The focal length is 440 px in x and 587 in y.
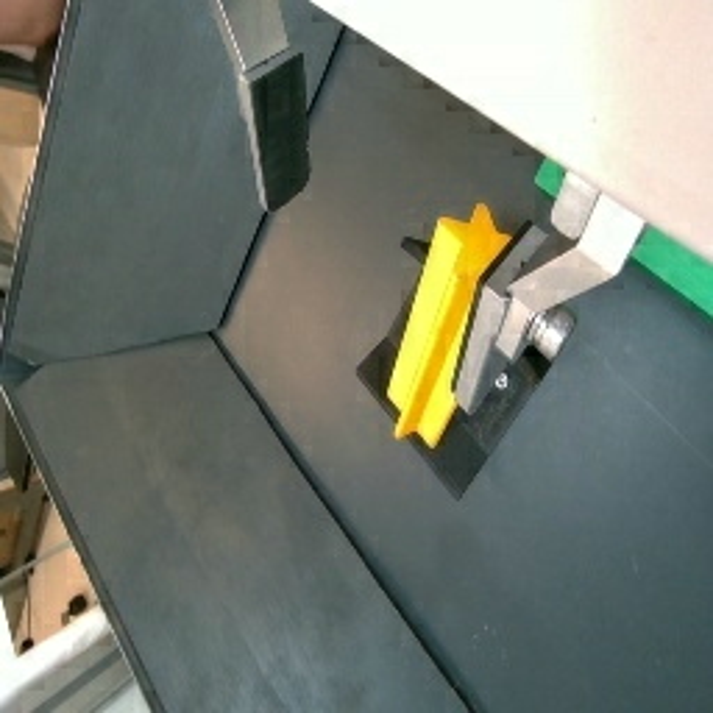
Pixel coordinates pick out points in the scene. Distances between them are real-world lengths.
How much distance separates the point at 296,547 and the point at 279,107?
0.357 metres

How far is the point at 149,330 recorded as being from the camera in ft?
1.662

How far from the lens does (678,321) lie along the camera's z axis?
0.975 feet

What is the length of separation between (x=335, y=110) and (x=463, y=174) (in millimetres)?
137

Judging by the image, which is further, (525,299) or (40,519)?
(40,519)

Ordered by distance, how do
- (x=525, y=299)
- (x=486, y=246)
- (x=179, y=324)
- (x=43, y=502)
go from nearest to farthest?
(x=525, y=299), (x=486, y=246), (x=179, y=324), (x=43, y=502)

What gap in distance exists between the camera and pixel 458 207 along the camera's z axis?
36.7cm

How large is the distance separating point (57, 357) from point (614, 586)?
1.937 ft

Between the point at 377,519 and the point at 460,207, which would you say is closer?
the point at 460,207

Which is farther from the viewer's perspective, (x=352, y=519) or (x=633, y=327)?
(x=352, y=519)

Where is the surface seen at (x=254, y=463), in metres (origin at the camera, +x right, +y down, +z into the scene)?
(-0.100, 0.086, 0.465)

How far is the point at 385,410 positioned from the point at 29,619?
302.3cm

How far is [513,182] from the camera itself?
1.127 feet

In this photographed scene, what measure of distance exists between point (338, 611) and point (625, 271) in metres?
0.327

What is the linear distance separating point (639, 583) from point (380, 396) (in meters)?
0.222

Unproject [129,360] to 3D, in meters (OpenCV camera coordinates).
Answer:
(-0.259, 0.004, 0.511)

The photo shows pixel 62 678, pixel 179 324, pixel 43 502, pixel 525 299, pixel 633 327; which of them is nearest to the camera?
pixel 525 299

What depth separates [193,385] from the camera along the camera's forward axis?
1.637 feet

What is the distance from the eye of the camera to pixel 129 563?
428 mm

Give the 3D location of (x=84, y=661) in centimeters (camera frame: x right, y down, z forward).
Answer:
(-26.0, 22.6, 42.4)

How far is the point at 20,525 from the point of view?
2.061 meters

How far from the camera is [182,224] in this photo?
45.9 cm

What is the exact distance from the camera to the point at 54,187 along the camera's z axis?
433 millimetres
